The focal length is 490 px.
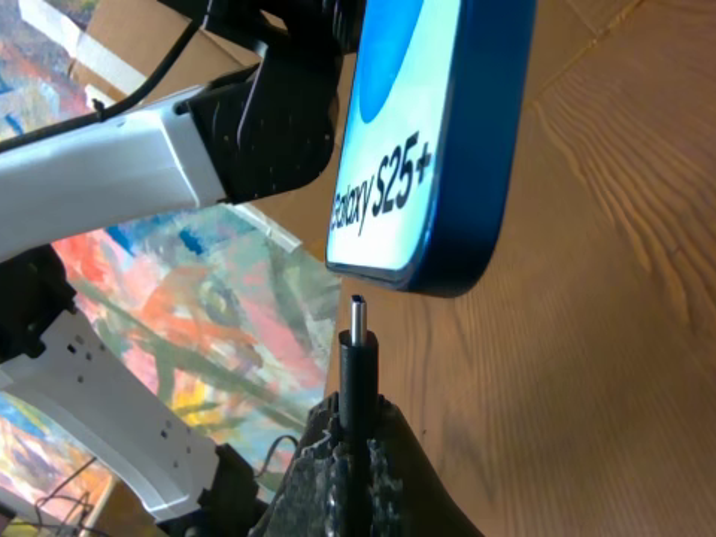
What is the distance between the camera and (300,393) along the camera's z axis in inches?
47.21

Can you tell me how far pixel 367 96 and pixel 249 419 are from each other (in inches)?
50.58

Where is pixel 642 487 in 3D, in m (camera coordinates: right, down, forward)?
(0.173, 0.133, 0.299)

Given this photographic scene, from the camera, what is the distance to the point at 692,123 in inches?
17.67

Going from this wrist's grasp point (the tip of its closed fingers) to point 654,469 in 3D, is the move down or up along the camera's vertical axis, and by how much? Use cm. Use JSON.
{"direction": "down", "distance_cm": 8.8}

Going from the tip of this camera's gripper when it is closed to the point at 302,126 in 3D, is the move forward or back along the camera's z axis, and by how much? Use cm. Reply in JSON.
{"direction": "forward", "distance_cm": 12.9}

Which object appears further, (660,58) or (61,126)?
(660,58)

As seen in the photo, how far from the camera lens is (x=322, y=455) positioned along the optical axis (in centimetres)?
7.6

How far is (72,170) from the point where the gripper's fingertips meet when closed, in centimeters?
22.3

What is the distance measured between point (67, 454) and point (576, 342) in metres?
1.622

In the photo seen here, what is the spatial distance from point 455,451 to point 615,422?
0.147 m

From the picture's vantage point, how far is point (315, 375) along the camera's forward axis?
116.0cm

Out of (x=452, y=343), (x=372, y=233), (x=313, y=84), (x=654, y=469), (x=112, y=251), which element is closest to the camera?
(x=372, y=233)

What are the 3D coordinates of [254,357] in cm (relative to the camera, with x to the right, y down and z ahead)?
(-24.7, 21.1, 114.8)

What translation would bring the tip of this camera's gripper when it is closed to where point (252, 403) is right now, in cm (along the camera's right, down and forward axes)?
(-26.7, 31.2, 114.2)

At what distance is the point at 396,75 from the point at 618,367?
1.170 ft

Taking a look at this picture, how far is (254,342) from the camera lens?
1.121 m

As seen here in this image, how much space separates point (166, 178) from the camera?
24.1cm

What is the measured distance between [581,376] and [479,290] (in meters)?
0.195

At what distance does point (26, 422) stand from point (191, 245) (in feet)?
3.079

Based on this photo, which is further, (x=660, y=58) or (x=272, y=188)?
(x=660, y=58)

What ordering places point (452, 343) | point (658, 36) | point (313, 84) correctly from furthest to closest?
point (658, 36), point (452, 343), point (313, 84)

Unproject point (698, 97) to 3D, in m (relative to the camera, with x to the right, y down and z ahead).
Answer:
(0.323, -0.162, 0.464)

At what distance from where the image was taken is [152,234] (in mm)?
985

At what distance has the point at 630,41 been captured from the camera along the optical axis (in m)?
0.627

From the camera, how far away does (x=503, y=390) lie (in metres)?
0.439

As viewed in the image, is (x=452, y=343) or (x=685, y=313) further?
(x=452, y=343)
